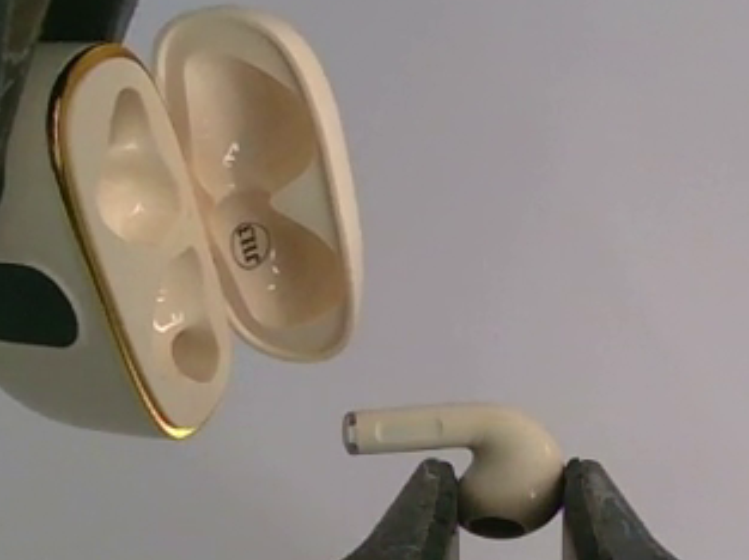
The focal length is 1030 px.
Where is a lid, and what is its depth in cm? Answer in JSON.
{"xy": [245, 87], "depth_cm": 12.8}
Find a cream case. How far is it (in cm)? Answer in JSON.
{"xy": [175, 230], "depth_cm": 13.0}
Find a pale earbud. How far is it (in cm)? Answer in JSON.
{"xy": [513, 475], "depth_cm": 13.6}
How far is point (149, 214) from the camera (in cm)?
12.6
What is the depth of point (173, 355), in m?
0.138
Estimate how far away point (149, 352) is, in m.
0.127
